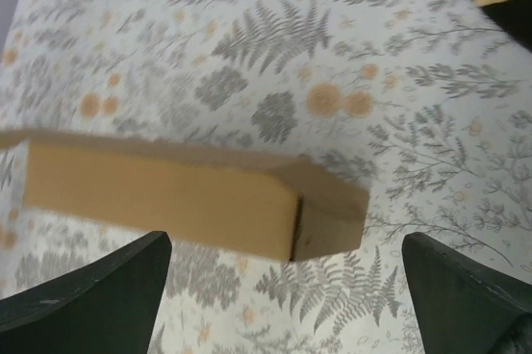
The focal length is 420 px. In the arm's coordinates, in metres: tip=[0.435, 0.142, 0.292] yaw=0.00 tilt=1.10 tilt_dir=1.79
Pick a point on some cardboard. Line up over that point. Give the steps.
Cardboard: at (245, 201)
Where the gripper would land: (401, 257)
Offset right in the picture ≈ -0.072 m
Offset up in the picture ≈ 0.033 m
Picture right, in the arm's axes = (cos(yaw), sin(yaw)) = (cos(0.00), sin(0.00)) = (1.000, 0.000)
Picture up, in the arm's axes = (-sin(yaw), cos(yaw)) = (0.000, 1.000)
Move = offset right × picture right + offset up × picture up = -0.072 × (1.000, 0.000) + 0.033 × (0.000, 1.000) = (-0.072, 0.033) m
Goal = tip + move = (0.435, 0.142) + (-0.072, 0.033) = (0.363, 0.175) m
Distance to move = √((-0.072)² + 0.033²) = 0.079 m
Lined up before moving (within 0.02 m)? 0.079 ≥ 0.02, so no
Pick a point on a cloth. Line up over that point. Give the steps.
Cloth: at (330, 59)
Where the gripper would land: (401, 257)
Offset right in the picture ≈ -0.067 m
Offset up in the picture ≈ 0.223 m
Picture right, in the arm's axes = (cos(yaw), sin(yaw)) = (cos(0.00), sin(0.00)) = (1.000, 0.000)
Picture up, in the arm's axes = (-sin(yaw), cos(yaw)) = (0.000, 1.000)
Move = offset right × picture right + offset up × picture up = -0.067 × (1.000, 0.000) + 0.223 × (0.000, 1.000) = (-0.067, 0.223) m
Goal = tip + move = (0.435, 0.142) + (-0.067, 0.223) = (0.368, 0.365) m
Distance to move = √((-0.067)² + 0.223²) = 0.233 m
Lined up before moving (within 0.02 m)? 0.233 ≥ 0.02, so no
